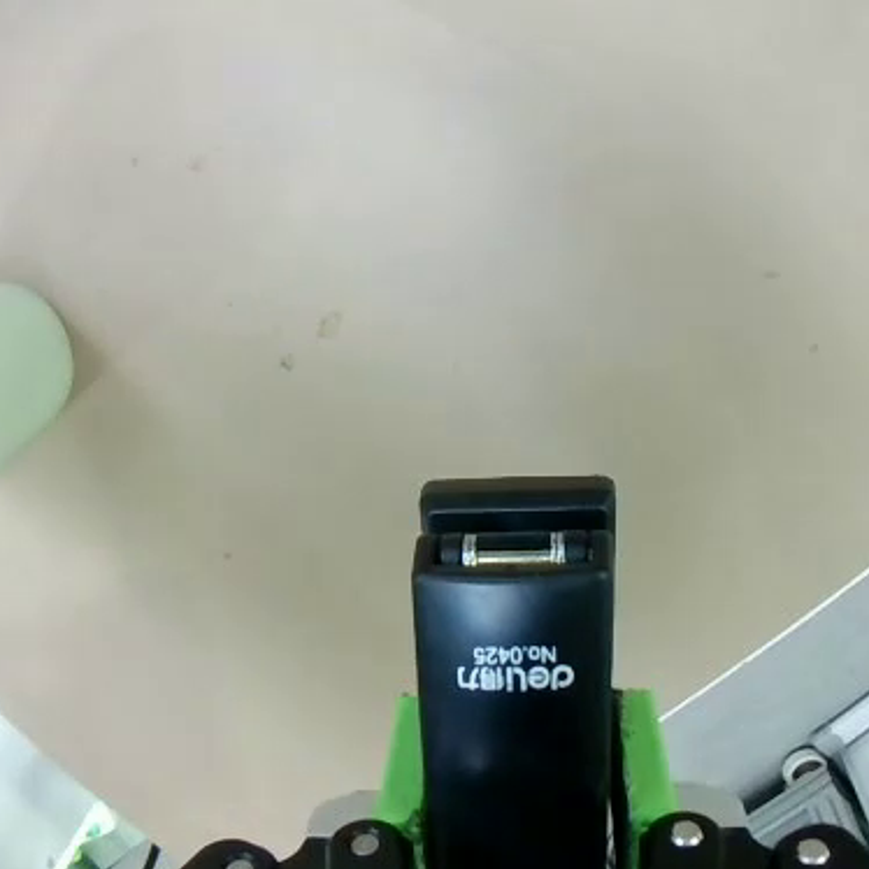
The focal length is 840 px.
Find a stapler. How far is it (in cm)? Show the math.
Location: (512, 686)
Endpoints: (419, 748), (609, 748)
Size in the image = 609 - 419 = 190 px
Physical size ~ 2.9 cm
Distance = focal length * physical size / size in the image = 840 * 2.9 / 190 = 12.8 cm
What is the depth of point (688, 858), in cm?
10.6
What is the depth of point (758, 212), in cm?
28.1
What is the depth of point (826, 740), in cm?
141.0
